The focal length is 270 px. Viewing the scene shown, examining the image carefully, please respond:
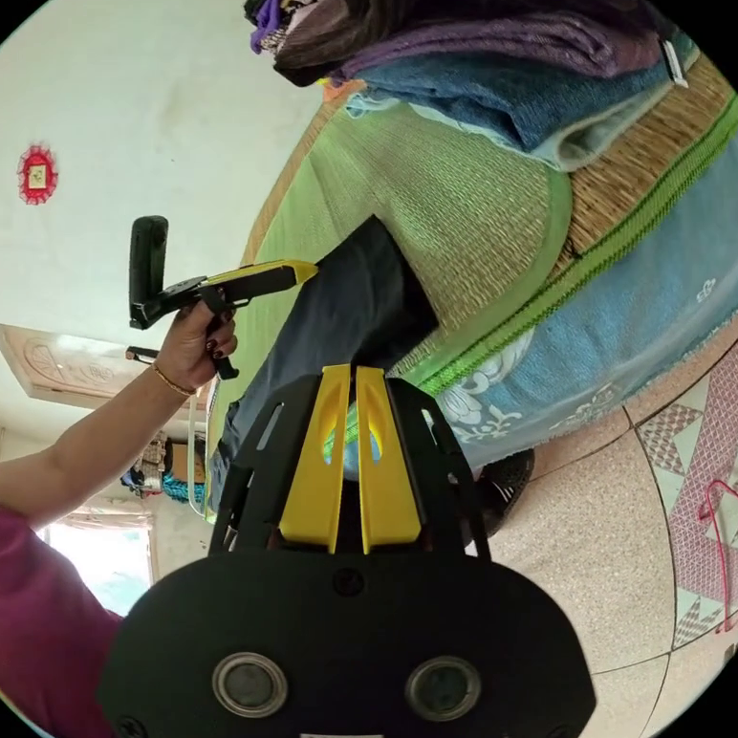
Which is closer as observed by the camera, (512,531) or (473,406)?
(473,406)

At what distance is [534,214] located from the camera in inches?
9.27

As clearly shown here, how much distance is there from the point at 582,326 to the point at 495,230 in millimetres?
146

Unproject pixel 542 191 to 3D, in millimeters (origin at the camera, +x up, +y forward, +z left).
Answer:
(196, 227, -195)

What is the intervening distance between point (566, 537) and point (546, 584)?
0.24m

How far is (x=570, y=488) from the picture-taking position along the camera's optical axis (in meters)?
0.85

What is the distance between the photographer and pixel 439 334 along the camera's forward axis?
330 millimetres

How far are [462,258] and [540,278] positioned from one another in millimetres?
107

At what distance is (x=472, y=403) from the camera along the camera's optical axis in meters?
0.33

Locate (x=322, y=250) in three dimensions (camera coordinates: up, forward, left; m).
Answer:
(0.318, 0.679, 0.121)

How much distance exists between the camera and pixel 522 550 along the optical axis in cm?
93.4

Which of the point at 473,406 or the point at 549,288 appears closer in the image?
the point at 549,288

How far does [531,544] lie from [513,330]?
1184 millimetres

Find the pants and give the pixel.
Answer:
(347, 320)

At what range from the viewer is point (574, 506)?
2.682 feet

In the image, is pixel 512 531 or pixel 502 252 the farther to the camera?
pixel 512 531

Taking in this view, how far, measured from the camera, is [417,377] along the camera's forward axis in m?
0.35

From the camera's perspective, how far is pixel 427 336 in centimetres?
34.6
